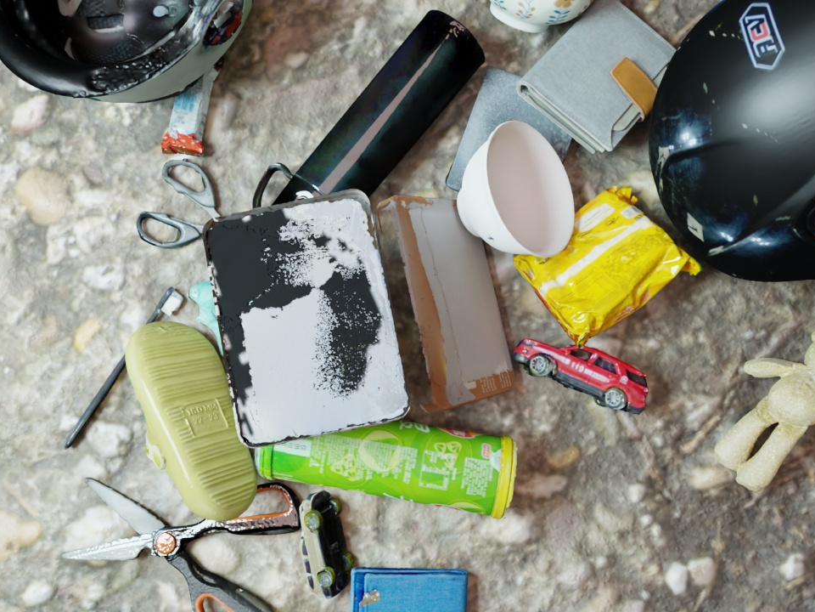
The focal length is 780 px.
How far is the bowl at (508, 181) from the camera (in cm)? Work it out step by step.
Edge pixels: (515, 120), (515, 254)
Real size ≈ 11.5 cm
Size in the image = 254 - 120 = 134 px
Depth = focal length * real size / size in the image = 780 * 11.5 / 134 = 66.9 cm
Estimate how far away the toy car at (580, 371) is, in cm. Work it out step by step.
Edge pixels: (518, 342), (646, 399)
Real size ≈ 12.3 cm
Size in the image = sqrt((646 - 518)^2 + (399 - 342)^2) = 140 px
Depth = focal length * real size / size in the image = 780 * 12.3 / 140 = 68.5 cm
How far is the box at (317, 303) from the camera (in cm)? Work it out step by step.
Edge pixels: (281, 204), (327, 433)
Real size ≈ 18.7 cm
Size in the image = sqrt((327 - 281)^2 + (433 - 204)^2) = 234 px
Depth = focal length * real size / size in the image = 780 * 18.7 / 234 = 62.3 cm
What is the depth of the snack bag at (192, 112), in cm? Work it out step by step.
Edge pixels: (218, 60), (198, 155)
Real size ≈ 9.2 cm
Size in the image = sqrt((218 - 198)^2 + (155 - 60)^2) = 97 px
Depth = focal length * real size / size in the image = 780 * 9.2 / 97 = 74.0 cm
